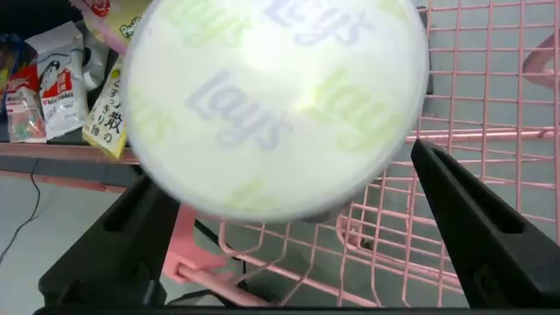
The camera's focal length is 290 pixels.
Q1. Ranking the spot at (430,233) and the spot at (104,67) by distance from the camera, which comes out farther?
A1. It would be the spot at (430,233).

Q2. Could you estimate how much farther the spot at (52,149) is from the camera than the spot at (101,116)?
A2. That's about 3.6 inches.

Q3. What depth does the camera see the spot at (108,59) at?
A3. I'd say 23.3 inches.

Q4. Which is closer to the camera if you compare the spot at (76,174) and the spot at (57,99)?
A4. That would be the spot at (57,99).

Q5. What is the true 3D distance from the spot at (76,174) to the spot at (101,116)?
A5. The distance is about 32.8 inches.

